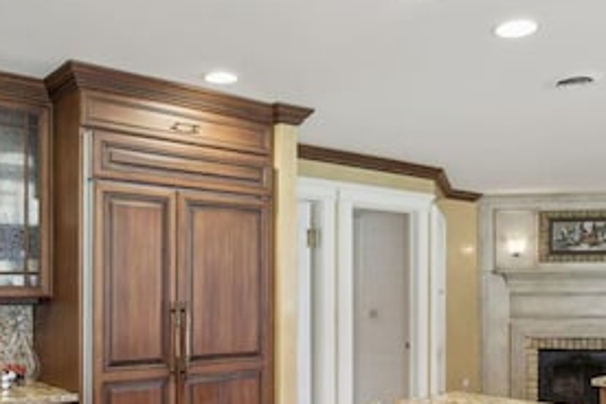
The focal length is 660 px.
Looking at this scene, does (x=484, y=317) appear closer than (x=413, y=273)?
No

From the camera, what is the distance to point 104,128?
3.21 meters

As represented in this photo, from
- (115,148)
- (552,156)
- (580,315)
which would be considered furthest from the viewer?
(580,315)

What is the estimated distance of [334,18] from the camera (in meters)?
2.72

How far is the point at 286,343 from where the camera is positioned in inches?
147

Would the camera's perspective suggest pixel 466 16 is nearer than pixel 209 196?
Yes

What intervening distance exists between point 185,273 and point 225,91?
987mm

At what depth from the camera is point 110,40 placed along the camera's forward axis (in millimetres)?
2879

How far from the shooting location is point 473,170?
5.98m

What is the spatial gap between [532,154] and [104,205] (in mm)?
3540

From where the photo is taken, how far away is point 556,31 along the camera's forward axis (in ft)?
9.49

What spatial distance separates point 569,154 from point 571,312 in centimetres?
235

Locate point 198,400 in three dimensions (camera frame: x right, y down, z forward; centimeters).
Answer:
(-55, 105, 334)

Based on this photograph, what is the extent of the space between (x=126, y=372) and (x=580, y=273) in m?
5.39

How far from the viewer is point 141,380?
3.15 metres

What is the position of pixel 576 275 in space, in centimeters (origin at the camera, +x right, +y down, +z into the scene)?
(280, 80, 704)

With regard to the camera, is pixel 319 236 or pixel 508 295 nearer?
pixel 319 236

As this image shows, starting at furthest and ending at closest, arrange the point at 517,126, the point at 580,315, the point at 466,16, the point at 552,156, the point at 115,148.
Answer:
the point at 580,315 → the point at 552,156 → the point at 517,126 → the point at 115,148 → the point at 466,16

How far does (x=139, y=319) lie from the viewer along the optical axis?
3.18 metres

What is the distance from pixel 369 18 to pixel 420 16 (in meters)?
0.19

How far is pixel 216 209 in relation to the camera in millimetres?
3547

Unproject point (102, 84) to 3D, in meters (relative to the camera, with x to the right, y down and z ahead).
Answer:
(-0.97, -0.55, 3.21)

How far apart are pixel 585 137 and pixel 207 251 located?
286 centimetres
